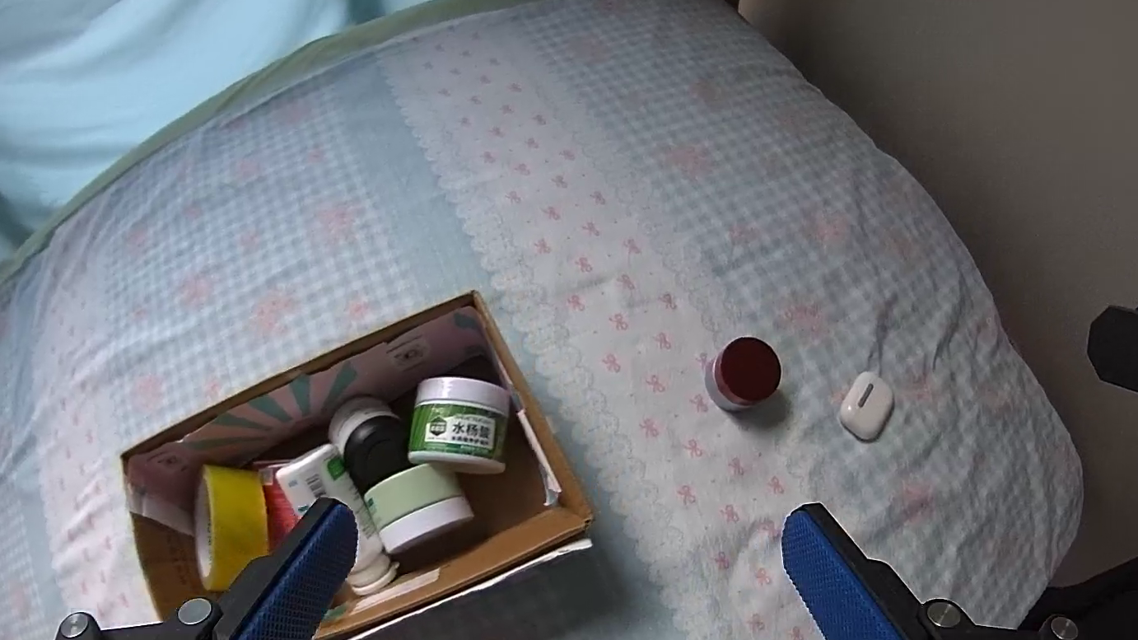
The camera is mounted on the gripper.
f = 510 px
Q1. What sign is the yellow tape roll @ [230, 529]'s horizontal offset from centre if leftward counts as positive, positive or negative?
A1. positive

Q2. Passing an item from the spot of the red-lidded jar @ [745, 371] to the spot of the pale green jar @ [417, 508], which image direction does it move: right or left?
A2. left

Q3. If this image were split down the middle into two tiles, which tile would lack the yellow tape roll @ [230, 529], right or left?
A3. right

